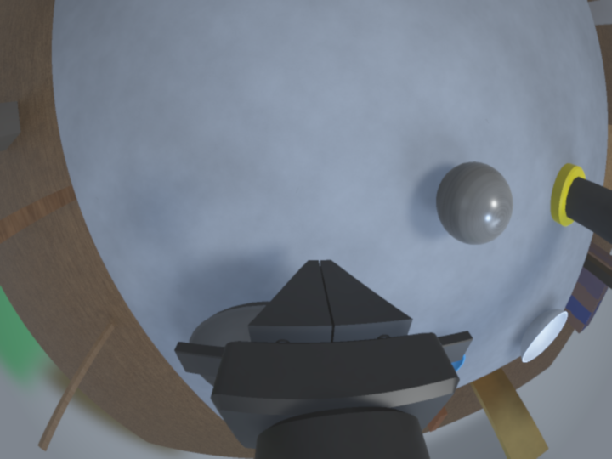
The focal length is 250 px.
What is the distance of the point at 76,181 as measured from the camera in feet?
0.584

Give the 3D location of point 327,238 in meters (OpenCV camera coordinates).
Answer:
(0.019, 0.008, 0.218)

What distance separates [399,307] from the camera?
0.258 metres

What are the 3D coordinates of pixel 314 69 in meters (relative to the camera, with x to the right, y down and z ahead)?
(0.006, -0.122, 0.160)

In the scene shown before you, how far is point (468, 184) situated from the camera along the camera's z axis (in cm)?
14.9

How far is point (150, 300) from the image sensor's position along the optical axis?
240 mm

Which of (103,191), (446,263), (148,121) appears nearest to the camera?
(148,121)

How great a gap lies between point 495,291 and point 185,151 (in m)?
0.404

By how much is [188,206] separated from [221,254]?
2.14 inches

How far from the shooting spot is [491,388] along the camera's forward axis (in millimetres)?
1187

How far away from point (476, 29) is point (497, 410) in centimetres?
207.1

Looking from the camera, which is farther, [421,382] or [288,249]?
[288,249]

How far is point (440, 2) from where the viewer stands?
13.0 centimetres

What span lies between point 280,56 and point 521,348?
0.590 m

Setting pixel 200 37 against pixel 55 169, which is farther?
pixel 55 169

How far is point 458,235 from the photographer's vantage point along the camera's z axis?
6.61 inches

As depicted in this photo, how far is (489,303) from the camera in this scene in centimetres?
27.3
